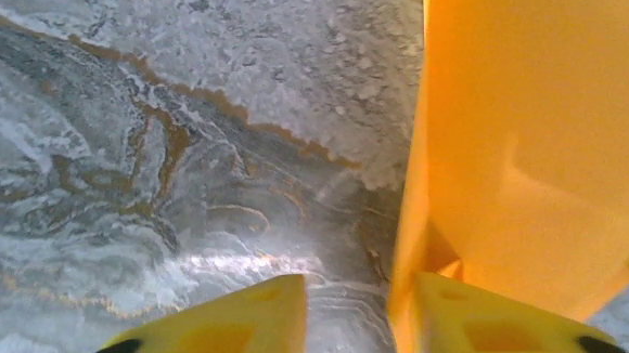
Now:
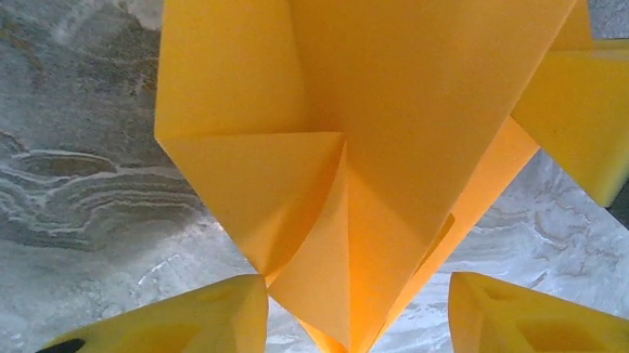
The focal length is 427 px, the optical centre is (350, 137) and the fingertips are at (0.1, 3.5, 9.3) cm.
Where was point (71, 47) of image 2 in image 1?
[324, 203]
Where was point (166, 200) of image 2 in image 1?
[348, 305]
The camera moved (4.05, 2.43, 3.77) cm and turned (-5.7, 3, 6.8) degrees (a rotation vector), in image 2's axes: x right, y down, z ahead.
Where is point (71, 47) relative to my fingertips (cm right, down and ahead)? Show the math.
Same point in image 1: (324, 203)
Lens distortion: small
Corrected for the turn = (324, 203) rotated by (5.7, -3, -6.8) degrees = (307, 164)
Disparity in x = 307 - 71 = 236 px
Pixels from centre = 307 - 350 = -43 px
Depth = (focal length * move right - pixels from centre * move ahead) / disparity = (427 * 4.05 - (-43) * 3.77) / 236 = (1729.35 - (-162.11)) / 236 = 1891.46 / 236 = 8.0 cm
Right of the camera = (x - centre x) * depth / focal length = (71 - 350) * 8.0 / 427 = -5.2 cm
Down from the camera = (y - centre y) * depth / focal length = (47 - 137) * 8.0 / 427 = -1.7 cm
From the fingertips = (right, down, depth) - fingertips = (-5.2, -1.7, 8.0) - (0.1, 3.5, 9.3) = (-5.3, -5.2, -1.3) cm
If I closed now, would that point be between the fingertips? no
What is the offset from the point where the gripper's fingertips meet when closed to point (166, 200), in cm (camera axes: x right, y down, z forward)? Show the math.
Same point in image 1: (348, 305)
Lens distortion: small
Corrected for the turn = (348, 305) rotated by (5.7, -3, -6.8) degrees = (343, 258)
Disparity in x = 343 - 166 = 177 px
Pixels from centre = 343 - 350 = -7 px
Depth = (focal length * move right - pixels from centre * move ahead) / disparity = (427 * 4.05 - (-7) * 3.77) / 177 = (1729.35 - (-26.39)) / 177 = 1755.74 / 177 = 9.9 cm
Right of the camera = (x - centre x) * depth / focal length = (166 - 350) * 9.9 / 427 = -4.3 cm
Down from the camera = (y - centre y) * depth / focal length = (200 - 137) * 9.9 / 427 = 1.5 cm
From the fingertips = (right, down, depth) - fingertips = (-4.3, 1.5, 9.9) - (0.1, 3.5, 9.3) = (-4.4, -2.0, 0.6) cm
If I closed now, would that point be between the fingertips? maybe
